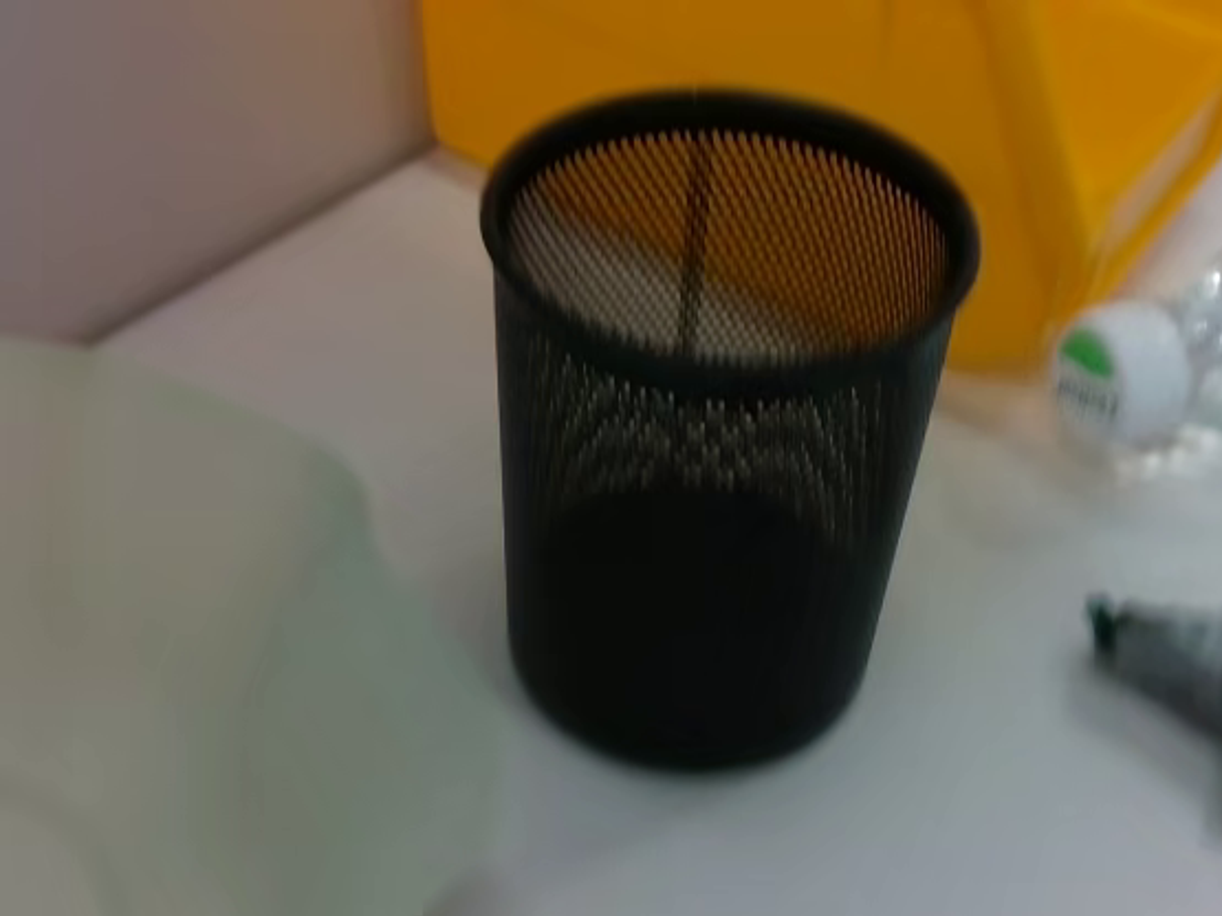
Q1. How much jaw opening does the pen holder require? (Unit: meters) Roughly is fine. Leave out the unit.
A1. 0.07

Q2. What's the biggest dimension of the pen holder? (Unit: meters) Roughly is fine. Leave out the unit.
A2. 0.13

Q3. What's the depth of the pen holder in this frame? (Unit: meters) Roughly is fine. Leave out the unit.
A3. 0.21

